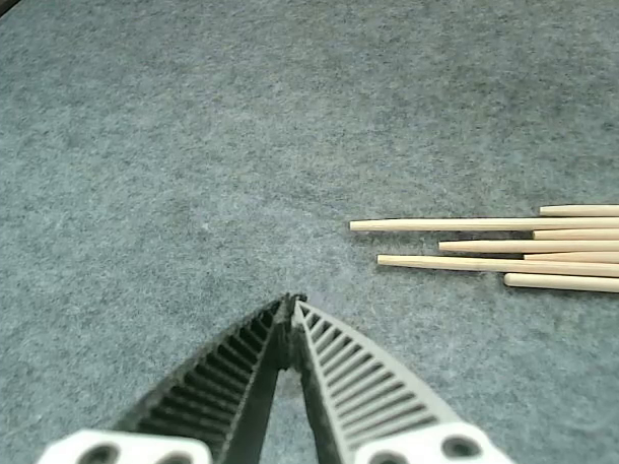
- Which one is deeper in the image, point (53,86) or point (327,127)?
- point (53,86)
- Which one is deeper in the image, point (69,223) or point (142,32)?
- point (142,32)
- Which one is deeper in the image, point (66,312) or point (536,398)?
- point (66,312)
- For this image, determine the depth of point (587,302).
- 19.8 centimetres
